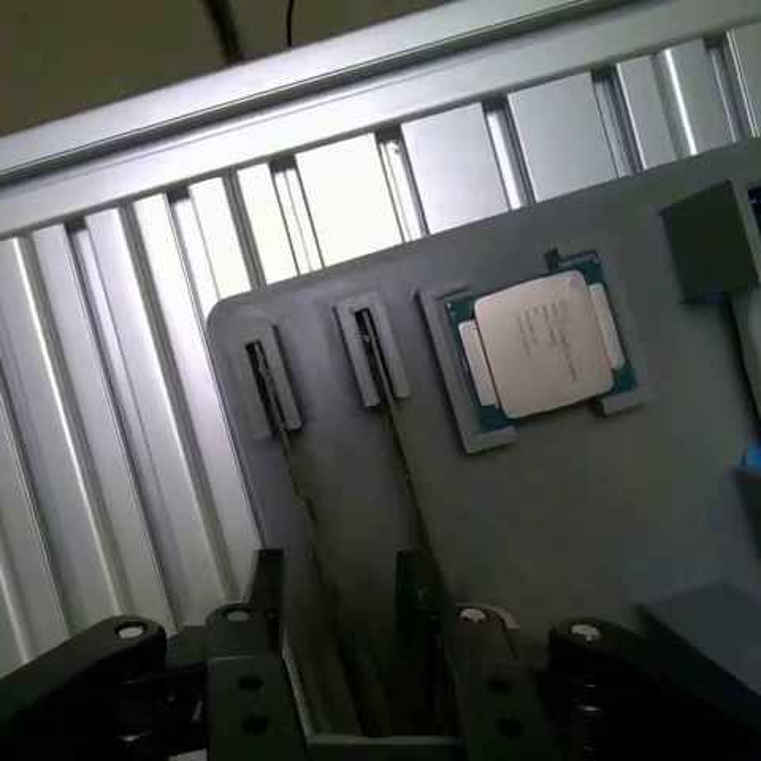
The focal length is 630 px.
[request] For my lab report, what is the width of the processor chip at (539, 332)?
[reply] 38 mm
[request] Quick one: depth of the processor chip at (539, 332)?
[reply] 203 mm
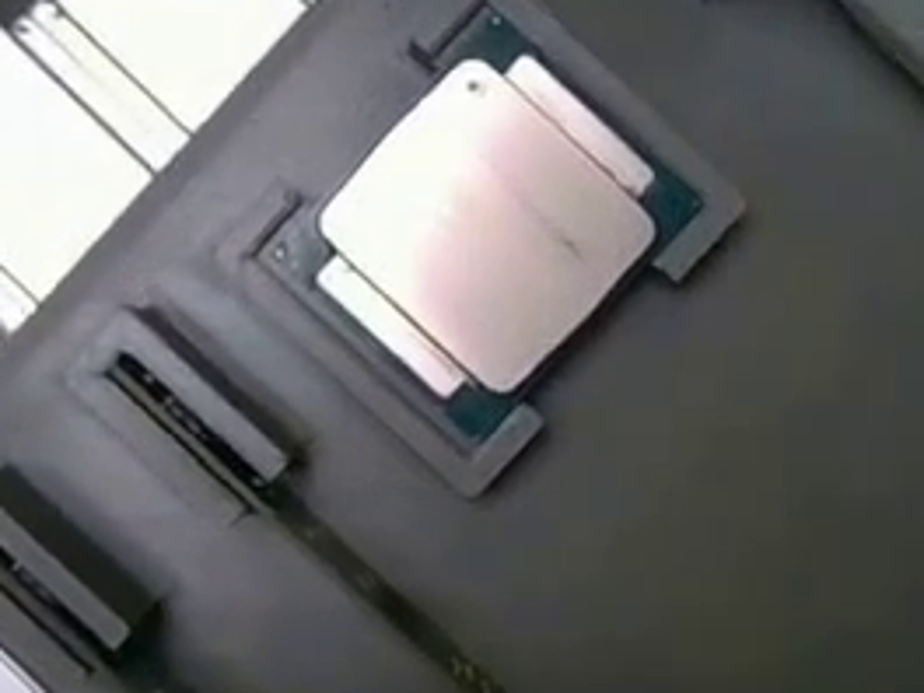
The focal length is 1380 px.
[request] For my lab report, what is the width of the square processor at (481, 215)?
[reply] 42 mm
[request] Quick one: depth of the square processor at (481, 215)?
[reply] 215 mm
